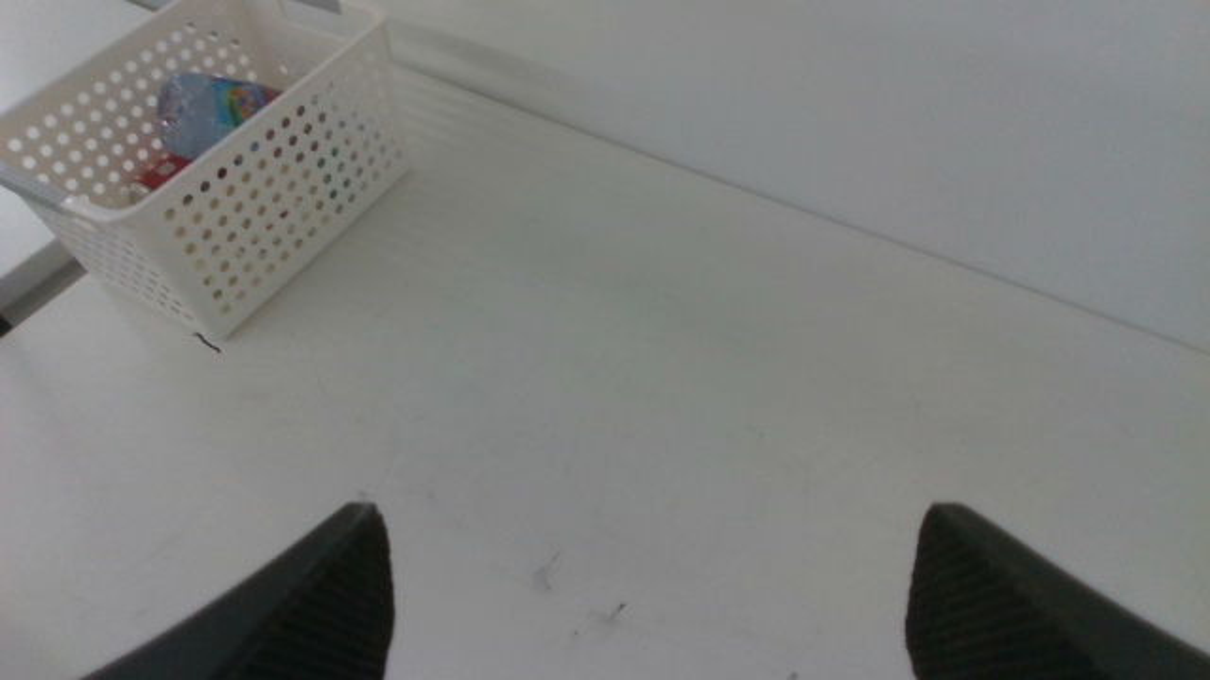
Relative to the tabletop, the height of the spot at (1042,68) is 0.173 m.
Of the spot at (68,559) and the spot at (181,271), the spot at (68,559) is lower.
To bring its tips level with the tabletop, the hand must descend 0.379 m.
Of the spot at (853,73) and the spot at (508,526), the spot at (508,526) is lower.
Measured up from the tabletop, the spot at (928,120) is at 0.110 m.
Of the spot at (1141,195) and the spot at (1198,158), the spot at (1198,158) is higher.
